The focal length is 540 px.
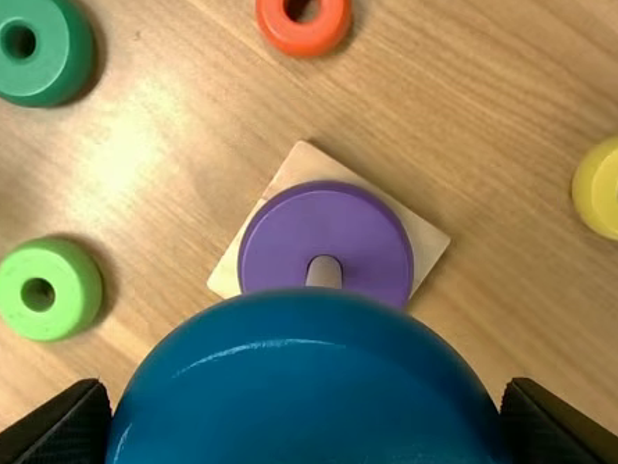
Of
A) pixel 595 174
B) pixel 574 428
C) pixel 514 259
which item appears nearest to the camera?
pixel 574 428

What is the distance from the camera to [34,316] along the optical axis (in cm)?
26.8

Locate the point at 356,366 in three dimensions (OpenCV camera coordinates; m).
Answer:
(0.007, 0.019, 0.076)

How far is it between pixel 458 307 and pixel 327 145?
0.105 meters

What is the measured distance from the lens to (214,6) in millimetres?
256

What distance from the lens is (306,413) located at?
7.8 centimetres

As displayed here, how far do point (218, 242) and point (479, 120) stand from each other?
142 millimetres

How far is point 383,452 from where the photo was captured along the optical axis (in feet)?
0.258

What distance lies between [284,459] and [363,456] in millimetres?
11

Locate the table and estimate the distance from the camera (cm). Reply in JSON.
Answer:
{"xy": [507, 15], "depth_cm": 24.7}

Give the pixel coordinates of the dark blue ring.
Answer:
[306, 392]

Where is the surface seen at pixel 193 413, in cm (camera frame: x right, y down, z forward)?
(-1.7, 2.6, 7.8)

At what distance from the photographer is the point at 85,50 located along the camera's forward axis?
0.252 metres

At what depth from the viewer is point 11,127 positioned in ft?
0.896

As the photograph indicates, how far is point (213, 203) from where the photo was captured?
272 mm

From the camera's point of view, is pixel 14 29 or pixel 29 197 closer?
pixel 14 29

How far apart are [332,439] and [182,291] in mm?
214

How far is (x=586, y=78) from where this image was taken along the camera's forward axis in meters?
0.249

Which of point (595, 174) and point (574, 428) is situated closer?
point (574, 428)
